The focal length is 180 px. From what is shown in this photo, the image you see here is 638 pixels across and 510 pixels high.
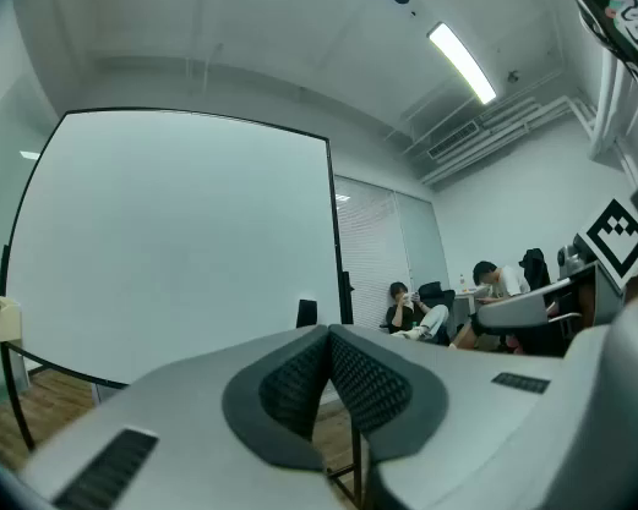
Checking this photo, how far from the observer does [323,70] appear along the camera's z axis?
5.055ft

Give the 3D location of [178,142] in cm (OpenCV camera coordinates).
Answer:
(-45.1, -34.1, 44.0)

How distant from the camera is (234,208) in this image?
492 millimetres

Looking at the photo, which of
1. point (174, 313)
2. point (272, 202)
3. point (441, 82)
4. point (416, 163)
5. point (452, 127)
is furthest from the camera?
point (416, 163)

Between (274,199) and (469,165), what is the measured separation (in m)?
3.925

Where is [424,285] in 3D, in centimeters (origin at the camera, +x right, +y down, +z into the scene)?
(119.7, 37.3, 193.9)

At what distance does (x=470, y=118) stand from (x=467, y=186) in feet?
4.079

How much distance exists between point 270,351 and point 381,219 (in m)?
2.467

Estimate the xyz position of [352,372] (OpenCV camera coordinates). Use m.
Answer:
(0.016, 0.060, 0.086)

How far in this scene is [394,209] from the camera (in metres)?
2.534

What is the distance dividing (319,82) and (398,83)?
3.475ft

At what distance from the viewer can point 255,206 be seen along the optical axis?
51.9cm

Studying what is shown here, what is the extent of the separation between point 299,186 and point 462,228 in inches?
136.63

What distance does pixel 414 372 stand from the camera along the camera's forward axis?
0.059m

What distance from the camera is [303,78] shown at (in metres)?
1.632

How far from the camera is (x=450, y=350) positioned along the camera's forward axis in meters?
0.069

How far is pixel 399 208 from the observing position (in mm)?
2605

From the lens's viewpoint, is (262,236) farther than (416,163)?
No

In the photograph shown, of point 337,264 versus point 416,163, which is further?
point 416,163

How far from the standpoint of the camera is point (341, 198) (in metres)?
2.062

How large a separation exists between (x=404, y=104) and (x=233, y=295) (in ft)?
10.172

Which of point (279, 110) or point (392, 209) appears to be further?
point (392, 209)

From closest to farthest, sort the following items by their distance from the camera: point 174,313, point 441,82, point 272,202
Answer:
point 174,313, point 272,202, point 441,82
